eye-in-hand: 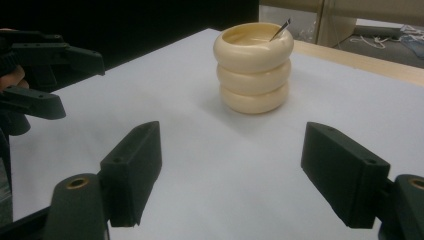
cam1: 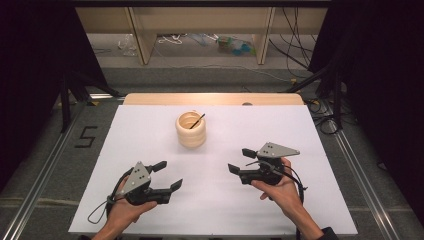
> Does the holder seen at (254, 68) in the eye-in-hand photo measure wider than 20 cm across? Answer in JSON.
{"answer": false}
